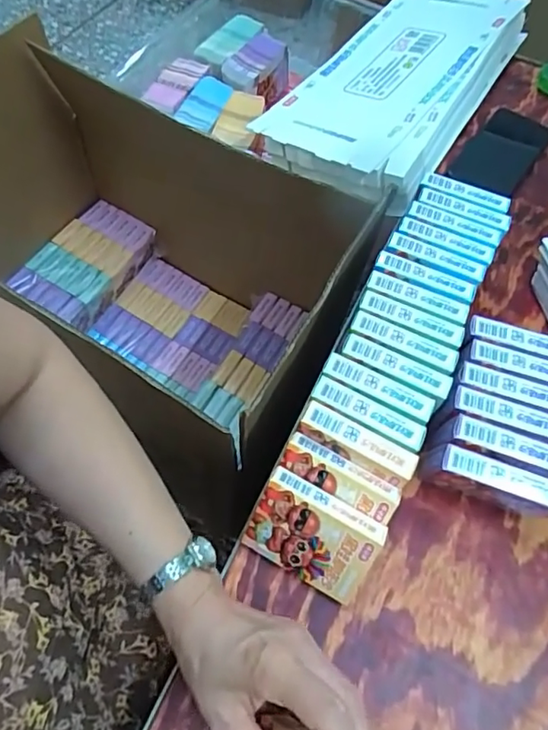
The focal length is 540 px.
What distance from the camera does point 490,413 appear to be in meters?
0.448

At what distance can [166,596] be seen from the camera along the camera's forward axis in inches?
14.25

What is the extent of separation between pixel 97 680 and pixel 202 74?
786 millimetres

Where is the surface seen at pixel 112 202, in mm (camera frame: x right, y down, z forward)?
(-312, -314, 996)

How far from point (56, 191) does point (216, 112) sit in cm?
33.4

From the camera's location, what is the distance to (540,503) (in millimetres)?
427

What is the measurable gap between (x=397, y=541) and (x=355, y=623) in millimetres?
70

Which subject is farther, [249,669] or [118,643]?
[118,643]

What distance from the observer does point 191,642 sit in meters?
0.347

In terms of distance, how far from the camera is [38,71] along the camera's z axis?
2.364ft

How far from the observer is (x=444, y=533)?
0.473 metres

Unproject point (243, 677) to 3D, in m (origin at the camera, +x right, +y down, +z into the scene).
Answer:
(-0.018, 0.175, 0.328)

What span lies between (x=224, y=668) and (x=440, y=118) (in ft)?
1.949

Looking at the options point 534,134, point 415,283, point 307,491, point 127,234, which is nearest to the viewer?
point 307,491

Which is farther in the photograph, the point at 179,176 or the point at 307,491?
the point at 179,176

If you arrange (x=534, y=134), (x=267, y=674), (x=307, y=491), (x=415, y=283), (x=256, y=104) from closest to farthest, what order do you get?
1. (x=267, y=674)
2. (x=307, y=491)
3. (x=415, y=283)
4. (x=534, y=134)
5. (x=256, y=104)

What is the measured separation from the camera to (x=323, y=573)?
1.395ft

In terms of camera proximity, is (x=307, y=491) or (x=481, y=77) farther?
(x=481, y=77)

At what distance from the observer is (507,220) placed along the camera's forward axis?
54.3cm

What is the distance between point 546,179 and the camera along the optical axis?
2.140ft

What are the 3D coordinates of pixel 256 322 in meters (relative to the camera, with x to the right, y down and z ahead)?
(-0.031, -0.077, 0.926)

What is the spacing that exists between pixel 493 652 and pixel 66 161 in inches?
35.10

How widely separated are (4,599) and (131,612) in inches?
5.77
